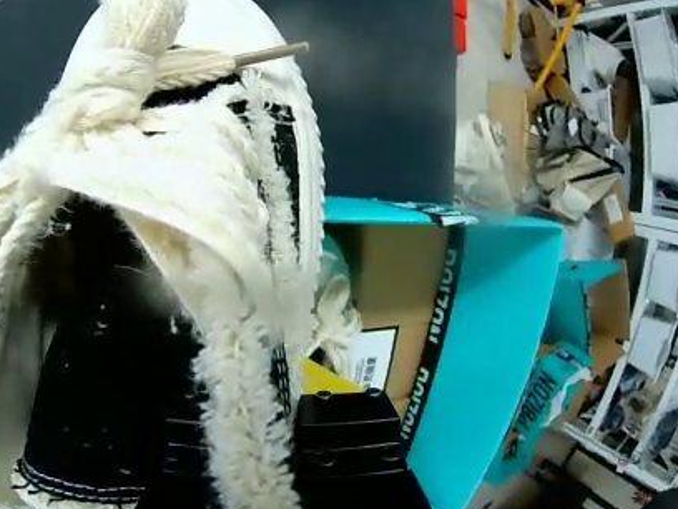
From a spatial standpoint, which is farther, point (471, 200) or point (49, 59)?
point (471, 200)

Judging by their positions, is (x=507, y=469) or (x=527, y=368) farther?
(x=507, y=469)

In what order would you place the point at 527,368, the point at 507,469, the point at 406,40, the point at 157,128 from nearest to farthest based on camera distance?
the point at 157,128
the point at 527,368
the point at 406,40
the point at 507,469

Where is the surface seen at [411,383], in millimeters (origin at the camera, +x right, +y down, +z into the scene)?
(102, 174, 448)

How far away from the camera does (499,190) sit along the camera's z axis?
1426mm

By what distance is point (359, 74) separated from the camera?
331mm

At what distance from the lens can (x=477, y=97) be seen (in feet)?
4.437

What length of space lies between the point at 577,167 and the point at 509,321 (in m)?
1.318

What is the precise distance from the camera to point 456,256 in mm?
399

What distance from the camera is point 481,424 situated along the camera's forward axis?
34.7cm

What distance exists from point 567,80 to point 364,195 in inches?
80.27

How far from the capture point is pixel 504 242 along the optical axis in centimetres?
34.3

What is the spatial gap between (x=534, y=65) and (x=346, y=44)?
172.6cm

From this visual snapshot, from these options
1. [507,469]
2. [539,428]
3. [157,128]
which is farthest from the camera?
[507,469]

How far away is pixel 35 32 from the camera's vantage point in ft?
0.591

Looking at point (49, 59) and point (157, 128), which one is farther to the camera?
point (49, 59)

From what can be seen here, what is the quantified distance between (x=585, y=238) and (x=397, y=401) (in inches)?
68.54

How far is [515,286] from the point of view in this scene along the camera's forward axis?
329 mm

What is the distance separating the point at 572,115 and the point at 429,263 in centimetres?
139.6

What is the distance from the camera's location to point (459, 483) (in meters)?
0.353

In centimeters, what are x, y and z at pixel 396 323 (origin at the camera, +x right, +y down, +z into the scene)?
(6.9, 8.2, 41.1)

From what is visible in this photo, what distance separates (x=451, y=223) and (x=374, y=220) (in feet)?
0.190

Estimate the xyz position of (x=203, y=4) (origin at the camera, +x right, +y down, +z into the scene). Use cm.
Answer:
(-4.4, -8.8, 9.3)
